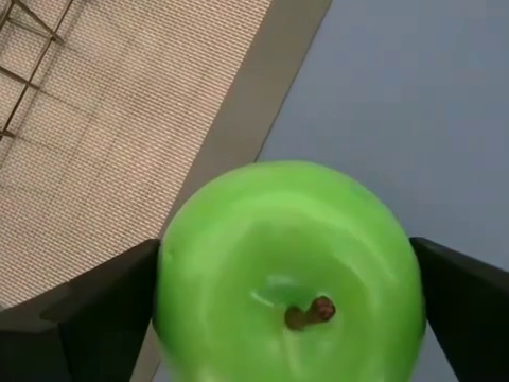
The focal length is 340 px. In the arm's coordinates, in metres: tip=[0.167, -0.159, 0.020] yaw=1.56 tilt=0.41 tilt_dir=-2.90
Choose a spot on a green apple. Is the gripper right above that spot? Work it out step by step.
Green apple: pixel (291, 270)
Where the gripper would land: (282, 250)
Error right in the picture ~ 0.002 m
Error up in the picture ~ 0.000 m
Picture right, in the arm's axes = (cos(yaw), sin(yaw)) = (cos(1.56), sin(1.56)) = (0.011, 1.000)
Picture up, in the arm's axes = (-sin(yaw), cos(yaw)) = (-1.000, 0.011)
Move = error right * picture right + error up * picture up = 0.002 * (0.011, 1.000) + 0.000 * (-1.000, 0.011) = (0.000, 0.002) m
New position = tip + move = (0.167, -0.159) + (0.000, 0.002) = (0.167, -0.157) m
Distance to move = sqrt(0.000**2 + 0.002**2) = 0.002 m
Lined up (within 0.02 m)? 0.002 < 0.02, so yes
